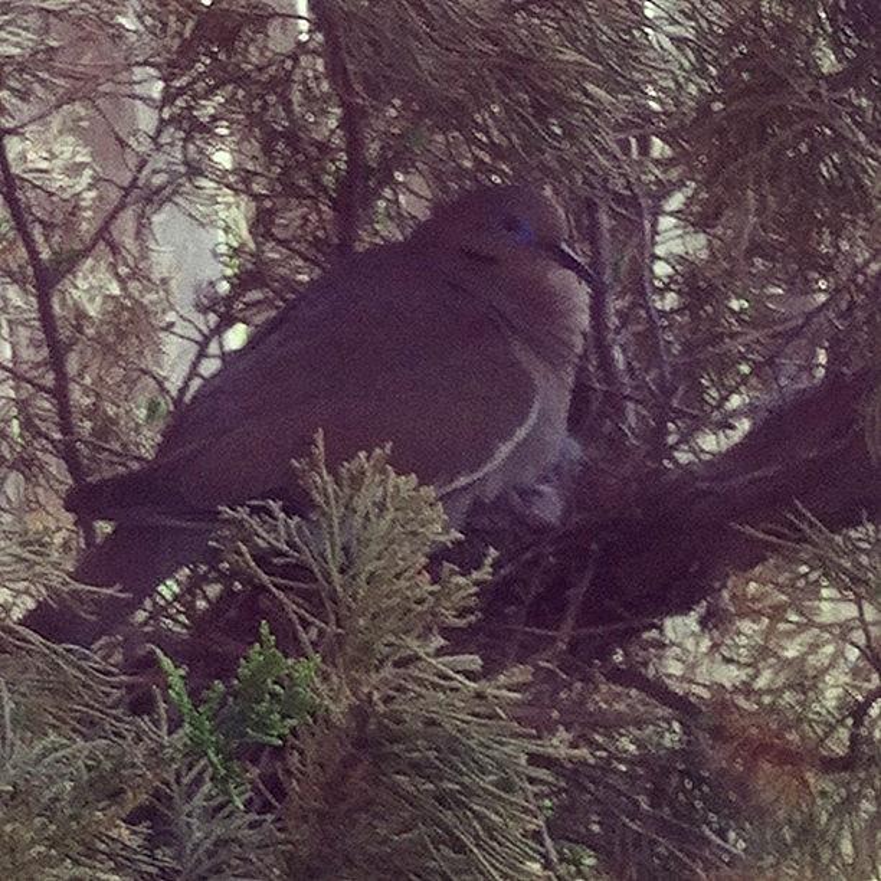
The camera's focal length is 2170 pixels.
Measured across, the bird seen at (369, 383) comes to 10.5 cm.
Along the camera's viewing axis, the bird seen at (369, 383) is 81.0 cm out.
